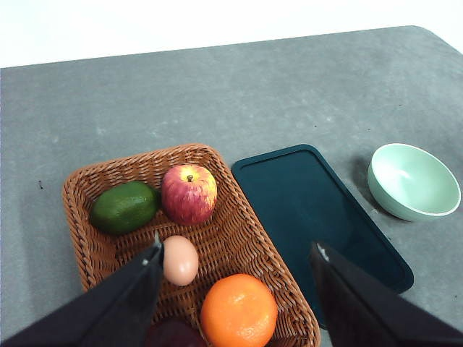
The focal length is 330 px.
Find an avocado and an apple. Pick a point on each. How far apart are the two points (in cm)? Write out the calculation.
Avocado: at (125, 207), depth ≈ 38.3 cm
Apple: at (189, 194), depth ≈ 38.8 cm
Gap in the image plane ≈ 7.5 cm
Depth gap = 38.8 − 38.3 = 0.5 cm
Straight-line distance = √(gap in the image plane² + depth gap²) = √(7.5² + 0.5²) = 7.5 cm
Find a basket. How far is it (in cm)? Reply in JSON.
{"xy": [239, 239], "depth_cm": 41.0}
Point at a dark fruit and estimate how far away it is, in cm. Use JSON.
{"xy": [173, 335], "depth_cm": 29.8}
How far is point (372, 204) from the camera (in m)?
0.529
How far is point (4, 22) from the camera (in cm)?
54.1
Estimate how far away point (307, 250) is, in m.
0.450
